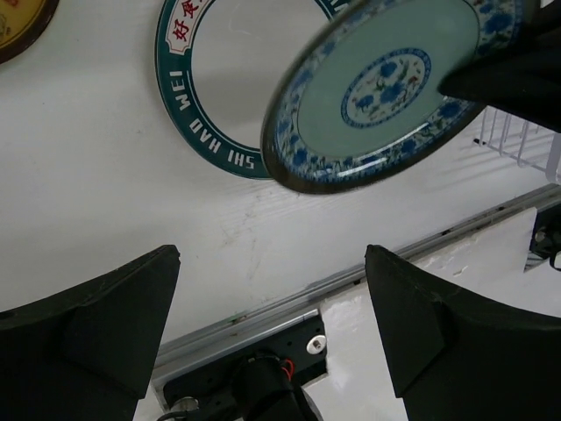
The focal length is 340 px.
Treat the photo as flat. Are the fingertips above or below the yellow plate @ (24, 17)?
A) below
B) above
A
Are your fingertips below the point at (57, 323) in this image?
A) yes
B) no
B
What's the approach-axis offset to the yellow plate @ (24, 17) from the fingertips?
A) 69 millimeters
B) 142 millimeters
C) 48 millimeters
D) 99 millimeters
B
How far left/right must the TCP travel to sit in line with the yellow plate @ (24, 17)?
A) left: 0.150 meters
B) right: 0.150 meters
A
